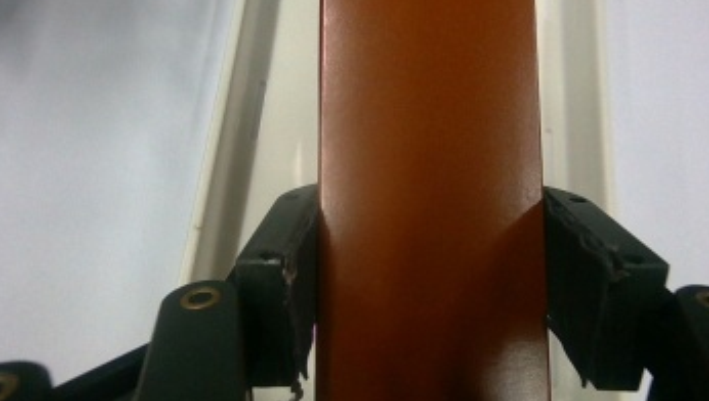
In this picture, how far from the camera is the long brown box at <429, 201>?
7.9 centimeters

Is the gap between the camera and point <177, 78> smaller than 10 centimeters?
No

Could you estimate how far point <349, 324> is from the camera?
7.8 centimeters

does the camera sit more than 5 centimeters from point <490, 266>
Yes

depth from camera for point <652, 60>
30.0 centimeters

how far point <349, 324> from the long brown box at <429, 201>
2.6 centimeters

